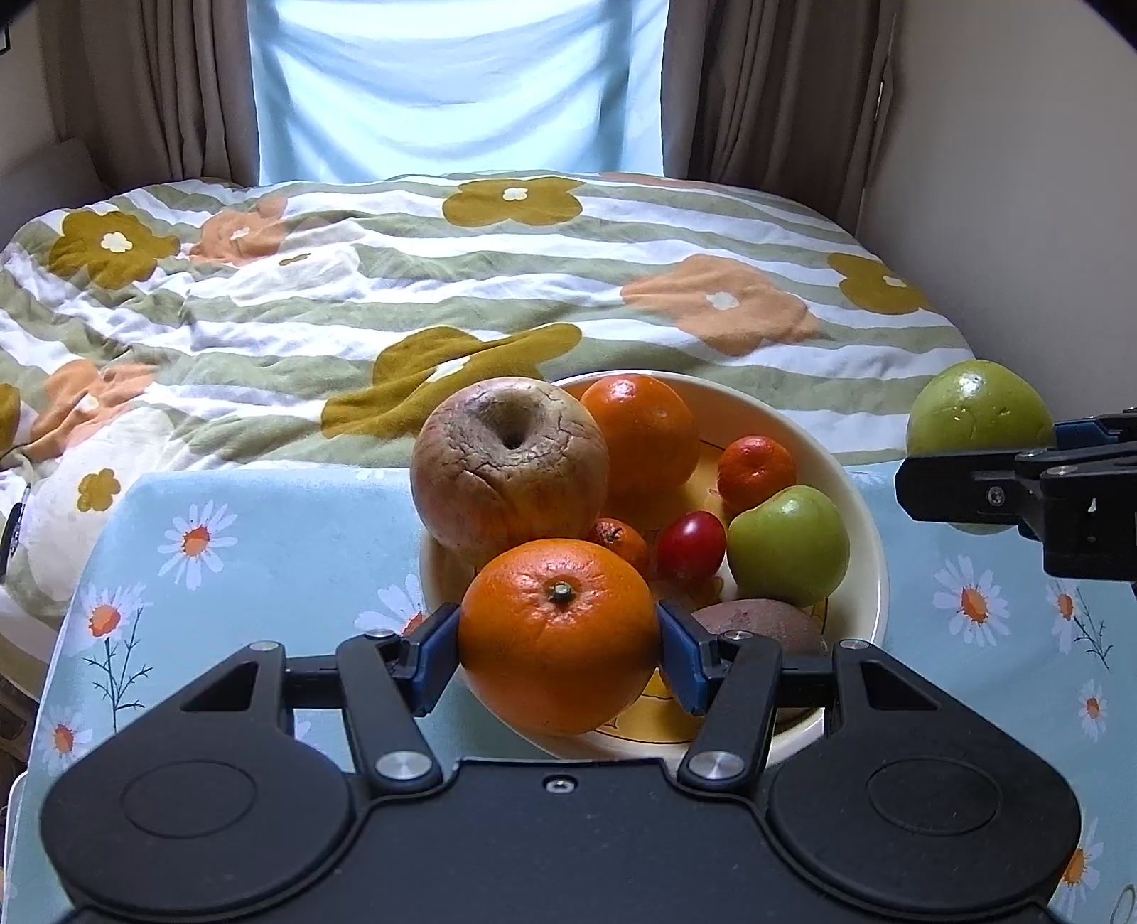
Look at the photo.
Query: As a shutter curtain closes across the frame starting from the left, which is hidden last, the wrinkled brown apple at (511, 457) or the small green apple at (787, 550)?
Result: the small green apple
Query: To move the light blue daisy cloth at (207, 563) to the centre of the picture, should it be slid left or right?
Result: right
Query: If someone denied that the small green apple at (787, 550) is nearer the camera than the orange at (558, 630), would they be right or wrong?
Result: right
Query: Which way, left or right in the camera's view, would the small green apple at (787, 550) move if kicked on the side turned away from the orange at (558, 630)?
Result: left
